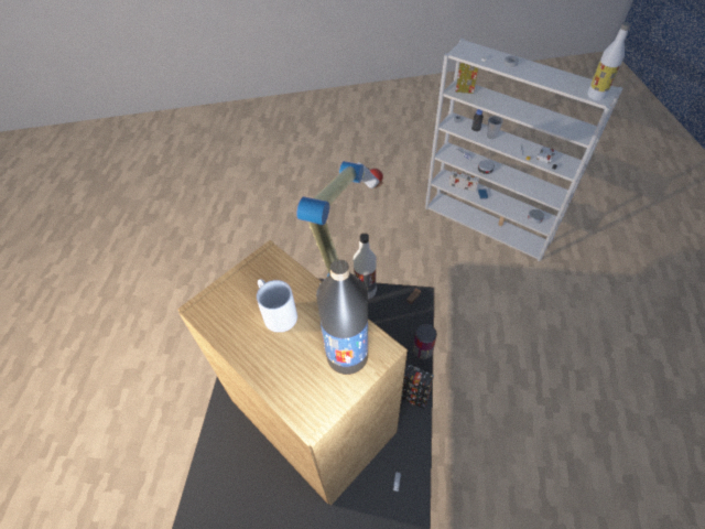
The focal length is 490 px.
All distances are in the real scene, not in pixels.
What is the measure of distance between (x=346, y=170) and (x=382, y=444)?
82.1 cm

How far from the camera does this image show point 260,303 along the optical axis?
100.1 cm

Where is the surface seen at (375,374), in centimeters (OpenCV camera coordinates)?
(4.6, 22.3, 99.9)

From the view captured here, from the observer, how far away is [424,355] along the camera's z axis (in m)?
1.569

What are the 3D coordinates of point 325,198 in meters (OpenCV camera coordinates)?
(-0.070, -0.169, 1.268)

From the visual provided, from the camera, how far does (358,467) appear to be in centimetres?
133.8

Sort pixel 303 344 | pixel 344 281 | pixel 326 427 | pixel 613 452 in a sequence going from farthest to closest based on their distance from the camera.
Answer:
pixel 613 452 → pixel 303 344 → pixel 326 427 → pixel 344 281

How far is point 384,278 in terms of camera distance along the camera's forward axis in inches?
110.60

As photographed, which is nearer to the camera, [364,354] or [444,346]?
[364,354]

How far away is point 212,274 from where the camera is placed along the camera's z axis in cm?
286.1

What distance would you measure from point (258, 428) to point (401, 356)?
656 mm

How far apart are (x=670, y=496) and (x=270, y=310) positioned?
2075 mm

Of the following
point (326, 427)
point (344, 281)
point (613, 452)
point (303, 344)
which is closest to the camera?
point (344, 281)

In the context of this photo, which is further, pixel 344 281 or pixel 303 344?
pixel 303 344

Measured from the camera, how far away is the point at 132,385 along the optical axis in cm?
246.9

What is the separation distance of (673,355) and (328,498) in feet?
6.760

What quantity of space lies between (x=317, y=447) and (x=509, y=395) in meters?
1.675

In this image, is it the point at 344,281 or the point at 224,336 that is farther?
the point at 224,336

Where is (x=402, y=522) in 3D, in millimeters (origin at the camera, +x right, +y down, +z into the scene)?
(134, 691, 1316)

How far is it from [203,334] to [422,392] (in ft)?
2.174

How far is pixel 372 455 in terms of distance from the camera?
1.392 m

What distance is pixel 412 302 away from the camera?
1718 mm

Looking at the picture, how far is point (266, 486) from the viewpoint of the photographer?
1381 millimetres
